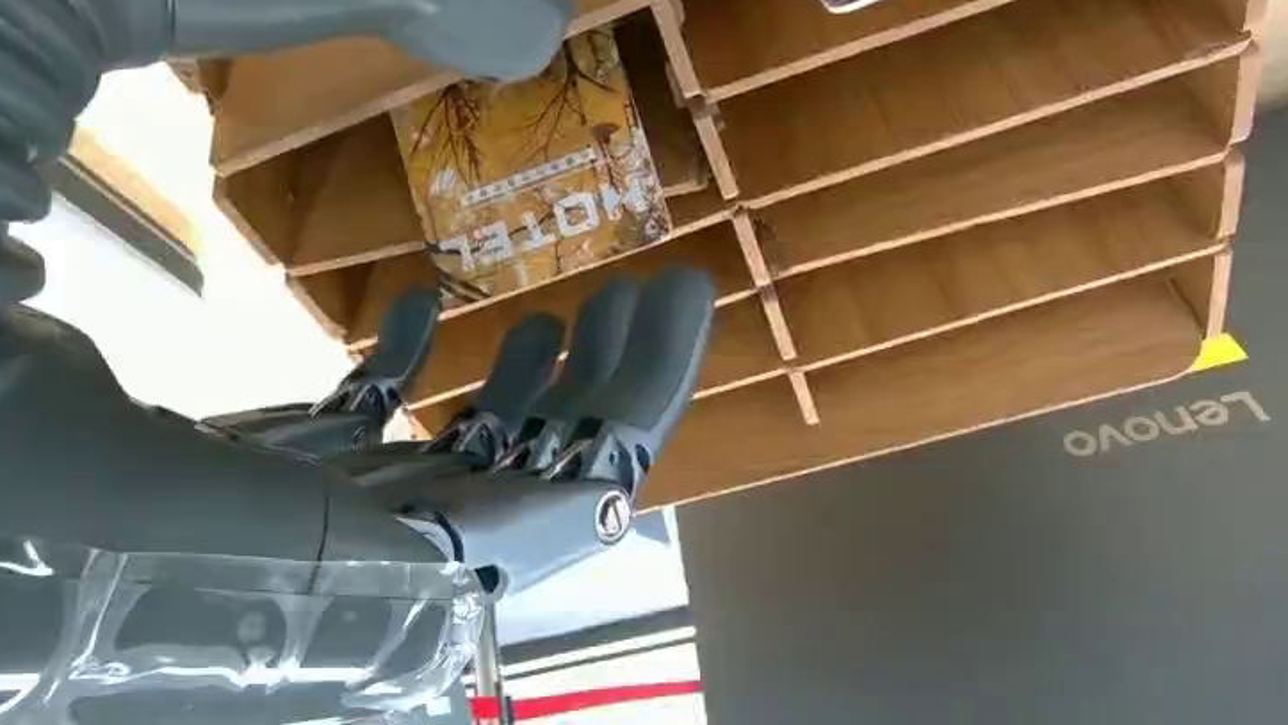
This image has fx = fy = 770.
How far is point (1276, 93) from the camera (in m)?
0.31
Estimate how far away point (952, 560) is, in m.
0.26
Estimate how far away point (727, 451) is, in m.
0.22
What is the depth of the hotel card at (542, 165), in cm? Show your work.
Real size ≈ 5.1 cm
Edge pixels: (418, 211), (642, 129)
Size in the image = √((642 - 418)² + (211 - 129)²) = 239 px
Distance = focal length × real size / size in the image = 770 × 5.1 / 239 = 16.4 cm
